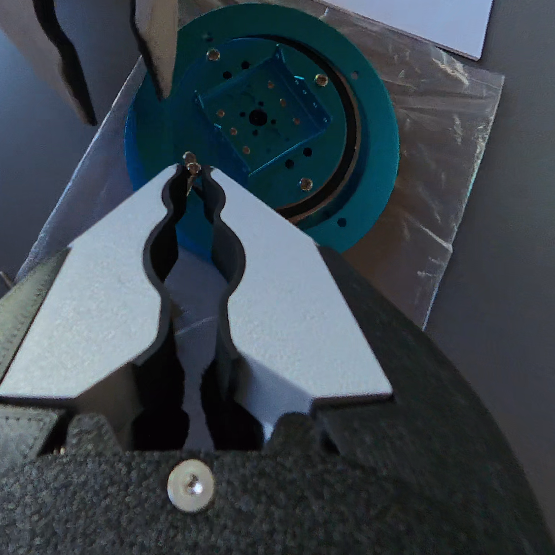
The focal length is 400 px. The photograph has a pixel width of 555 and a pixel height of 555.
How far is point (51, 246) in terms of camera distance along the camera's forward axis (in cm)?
16.0

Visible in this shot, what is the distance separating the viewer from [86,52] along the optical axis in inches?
6.54

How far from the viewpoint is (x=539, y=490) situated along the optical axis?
0.700 ft

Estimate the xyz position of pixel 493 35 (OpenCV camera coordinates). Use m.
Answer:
(0.115, -0.135, 0.226)

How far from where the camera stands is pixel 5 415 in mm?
58

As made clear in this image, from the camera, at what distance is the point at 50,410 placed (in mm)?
61

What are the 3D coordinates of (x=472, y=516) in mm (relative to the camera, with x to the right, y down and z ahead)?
(23, 29, 62)

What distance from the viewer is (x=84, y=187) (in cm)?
16.4

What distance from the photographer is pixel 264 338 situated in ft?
0.252

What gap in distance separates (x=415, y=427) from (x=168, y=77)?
0.406ft

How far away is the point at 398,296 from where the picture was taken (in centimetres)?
20.2

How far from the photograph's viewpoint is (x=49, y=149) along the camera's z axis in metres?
0.160

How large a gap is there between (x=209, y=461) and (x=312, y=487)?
0.013m

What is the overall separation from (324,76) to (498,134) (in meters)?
0.103

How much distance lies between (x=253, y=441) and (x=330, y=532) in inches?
5.27

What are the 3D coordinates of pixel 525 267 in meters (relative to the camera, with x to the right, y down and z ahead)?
(0.114, -0.009, 0.221)

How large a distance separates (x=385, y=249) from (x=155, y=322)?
0.484ft
